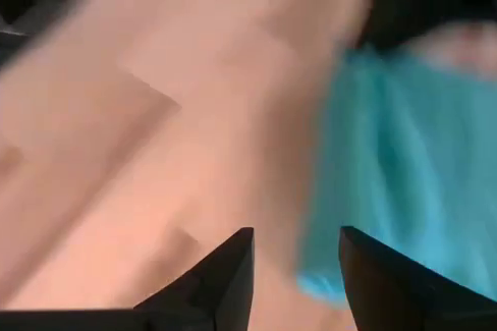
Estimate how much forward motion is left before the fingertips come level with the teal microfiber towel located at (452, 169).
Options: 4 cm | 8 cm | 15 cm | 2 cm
8 cm
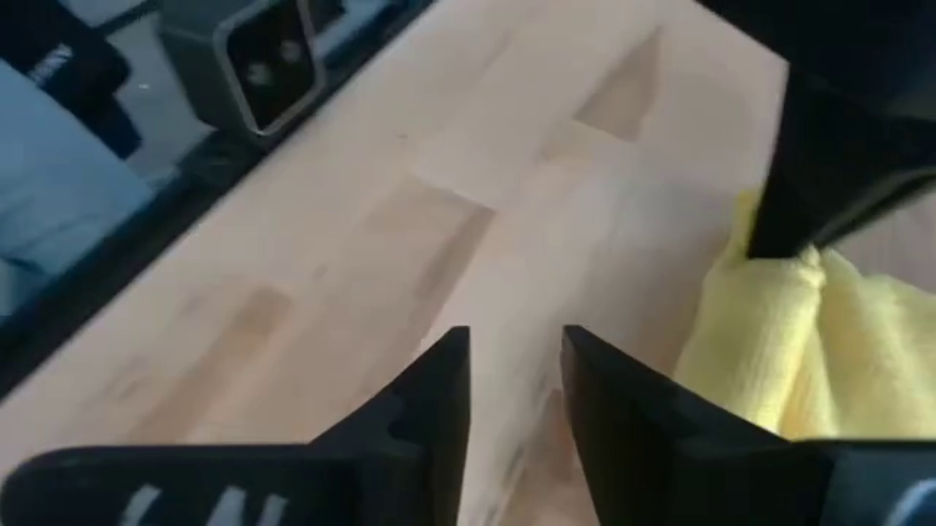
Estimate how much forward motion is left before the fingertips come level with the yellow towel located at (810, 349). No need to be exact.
5 cm
